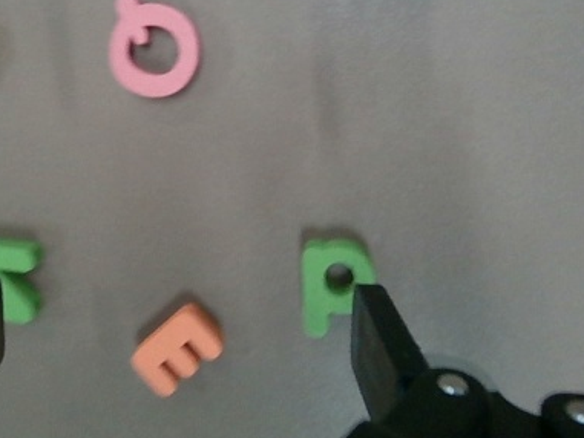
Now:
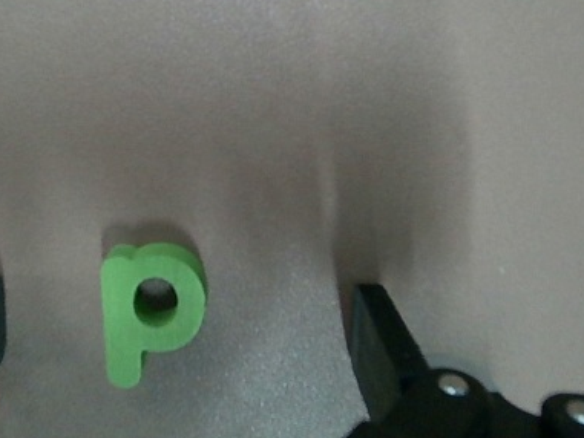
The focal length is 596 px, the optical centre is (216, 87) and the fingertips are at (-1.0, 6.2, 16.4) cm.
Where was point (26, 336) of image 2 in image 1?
[248, 298]
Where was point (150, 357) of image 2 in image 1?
[334, 317]
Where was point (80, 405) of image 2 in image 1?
[284, 348]
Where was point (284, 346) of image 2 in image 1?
[428, 316]
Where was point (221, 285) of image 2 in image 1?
[384, 271]
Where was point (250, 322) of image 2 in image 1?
[405, 298]
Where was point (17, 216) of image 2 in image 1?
[245, 217]
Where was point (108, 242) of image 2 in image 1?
[306, 237]
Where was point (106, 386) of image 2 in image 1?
[302, 336]
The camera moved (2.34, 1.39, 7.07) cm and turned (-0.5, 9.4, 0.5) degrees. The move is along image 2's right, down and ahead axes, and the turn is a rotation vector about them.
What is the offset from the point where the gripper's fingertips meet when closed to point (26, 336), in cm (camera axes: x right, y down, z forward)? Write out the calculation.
Same point in image 1: (248, 298)
Lens distortion: small
Corrected for the turn = (248, 298) rotated by (0.5, -9.4, -0.5) degrees = (152, 293)
Disparity in x = 152 - 26 = 126 px
Pixels from centre = 152 - 216 = -64 px
Depth = (focal length * move right - pixels from centre * move ahead) / disparity = (596 * 2.34 - (-64) * 7.07) / 126 = (1394.64 - (-452.48)) / 126 = 1847.12 / 126 = 14.7 cm
Right of the camera = (x - centre x) * depth / focal length = (26 - 216) * 14.7 / 596 = -4.7 cm
Down from the camera = (y - centre y) * depth / focal length = (336 - 87) * 14.7 / 596 = 6.1 cm
From the fingertips = (right, down, depth) - fingertips = (-4.7, 6.1, 14.7) - (-1.0, 6.2, 16.4) = (-3.7, -0.1, -1.7) cm
If I closed now, would that point be between the fingertips? maybe
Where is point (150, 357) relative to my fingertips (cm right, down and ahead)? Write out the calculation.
Same point in image 1: (334, 317)
Lens distortion: small
Corrected for the turn = (334, 317) rotated by (0.5, -9.4, -0.5) degrees = (236, 306)
Disparity in x = 236 - 150 = 86 px
Pixels from centre = 236 - 216 = 20 px
Depth = (focal length * move right - pixels from centre * move ahead) / disparity = (596 * 2.34 - 20 * 7.07) / 86 = (1394.64 - 141.4) / 86 = 1253.24 / 86 = 14.6 cm
Right of the camera = (x - centre x) * depth / focal length = (150 - 216) * 14.6 / 596 = -1.6 cm
Down from the camera = (y - centre y) * depth / focal length = (357 - 87) * 14.6 / 596 = 6.6 cm
From the fingertips = (right, down, depth) - fingertips = (-1.6, 6.6, 14.6) - (-1.0, 6.2, 16.4) = (-0.6, 0.4, -1.8) cm
If I closed now, would that point be between the fingertips? yes
